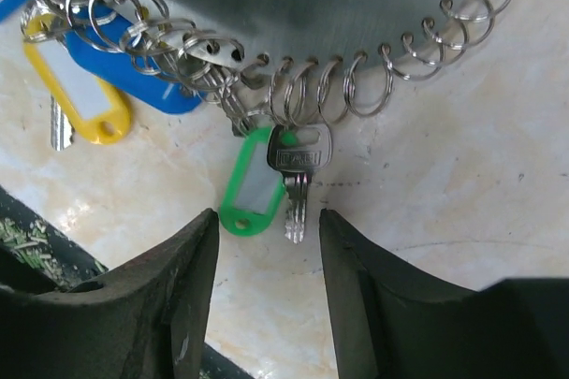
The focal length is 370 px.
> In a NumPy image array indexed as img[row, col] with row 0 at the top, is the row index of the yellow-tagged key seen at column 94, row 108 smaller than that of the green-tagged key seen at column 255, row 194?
yes
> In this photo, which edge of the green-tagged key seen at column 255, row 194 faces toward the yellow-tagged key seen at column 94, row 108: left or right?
left
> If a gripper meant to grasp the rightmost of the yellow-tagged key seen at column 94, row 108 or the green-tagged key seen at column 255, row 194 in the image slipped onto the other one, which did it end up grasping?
the yellow-tagged key
